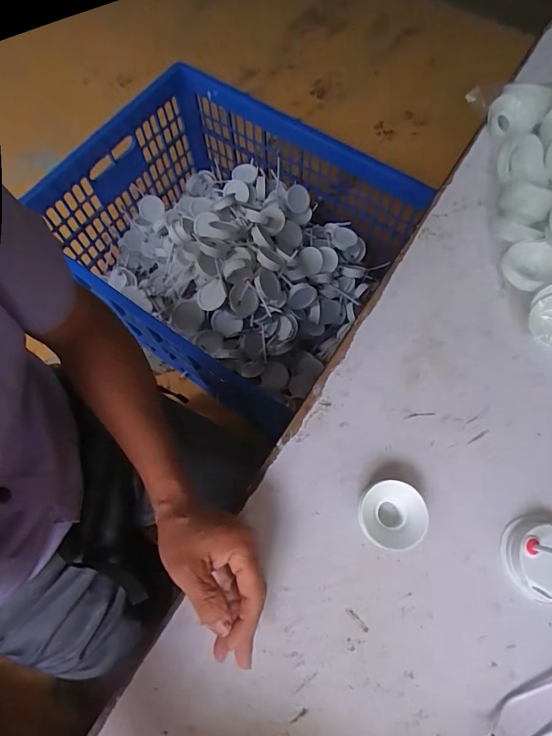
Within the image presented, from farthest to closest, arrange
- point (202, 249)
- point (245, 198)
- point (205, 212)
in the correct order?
point (245, 198)
point (205, 212)
point (202, 249)

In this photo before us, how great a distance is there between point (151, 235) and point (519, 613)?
3.954ft

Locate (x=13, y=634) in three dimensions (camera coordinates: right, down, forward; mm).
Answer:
(-303, 306, 480)

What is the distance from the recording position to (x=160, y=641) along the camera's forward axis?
14.06 inches

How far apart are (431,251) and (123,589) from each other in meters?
0.569

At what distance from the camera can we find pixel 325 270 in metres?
1.084

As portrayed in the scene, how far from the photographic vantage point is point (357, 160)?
3.161 feet

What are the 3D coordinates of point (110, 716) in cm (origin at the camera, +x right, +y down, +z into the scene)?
(-13.5, 28.5, 34.0)

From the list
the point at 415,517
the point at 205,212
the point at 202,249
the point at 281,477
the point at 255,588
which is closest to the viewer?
the point at 255,588

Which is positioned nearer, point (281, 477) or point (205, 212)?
point (281, 477)

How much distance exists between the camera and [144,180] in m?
1.250

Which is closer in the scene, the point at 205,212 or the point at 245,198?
the point at 205,212

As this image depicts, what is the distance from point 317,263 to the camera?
1.077 meters

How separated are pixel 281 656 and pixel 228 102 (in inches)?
48.82

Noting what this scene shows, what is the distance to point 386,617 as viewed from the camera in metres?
0.364

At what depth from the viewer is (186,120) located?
1285 mm

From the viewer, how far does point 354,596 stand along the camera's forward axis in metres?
0.369

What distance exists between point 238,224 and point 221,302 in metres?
0.239

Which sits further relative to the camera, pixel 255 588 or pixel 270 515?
pixel 270 515

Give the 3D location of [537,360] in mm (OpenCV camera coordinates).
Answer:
(277, -8, 442)

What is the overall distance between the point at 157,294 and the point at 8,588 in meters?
0.776

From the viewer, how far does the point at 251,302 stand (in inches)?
37.73

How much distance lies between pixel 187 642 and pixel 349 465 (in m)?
0.209
